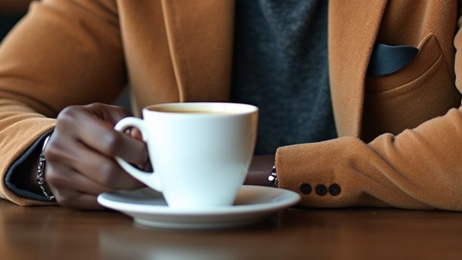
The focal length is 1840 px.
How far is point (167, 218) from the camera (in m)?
1.127
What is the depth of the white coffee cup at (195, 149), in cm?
112.5
